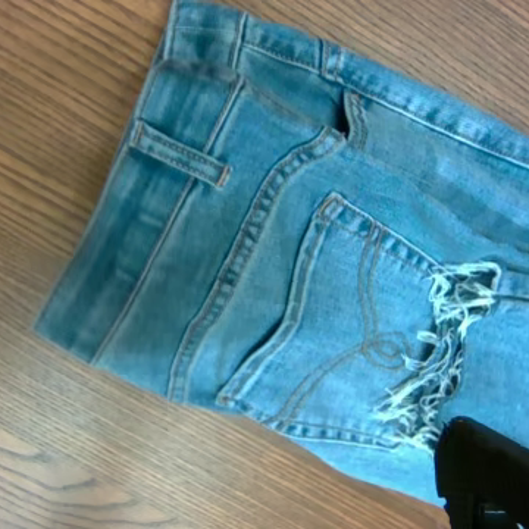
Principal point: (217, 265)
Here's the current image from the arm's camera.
> Find the displacement vector from the gripper fingertips to the back pocket, in cm, with components along the camera axes, x forward, y left, z up.
[19.0, -7.1, -1.0]
> In cm, what is the displacement from the camera's optical center to the frayed hem? Use the axes x forward, y left, z up.
[29.5, -13.6, -5.4]
